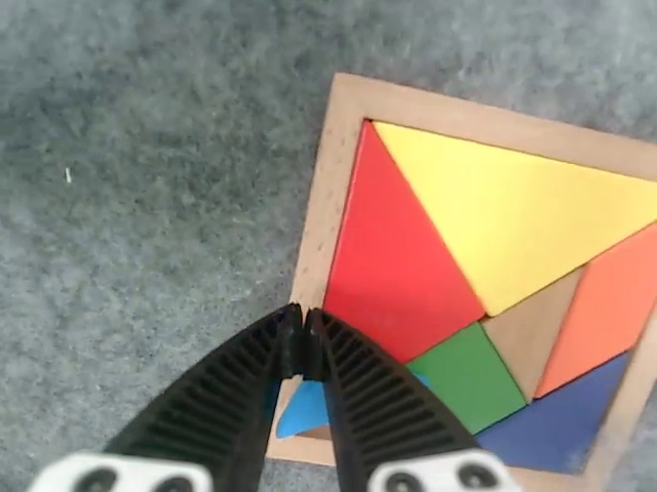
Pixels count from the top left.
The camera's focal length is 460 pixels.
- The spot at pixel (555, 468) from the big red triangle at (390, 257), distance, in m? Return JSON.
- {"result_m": 0.101}
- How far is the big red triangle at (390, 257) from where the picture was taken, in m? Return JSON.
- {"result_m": 0.141}
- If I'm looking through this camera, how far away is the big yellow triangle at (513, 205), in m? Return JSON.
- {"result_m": 0.138}
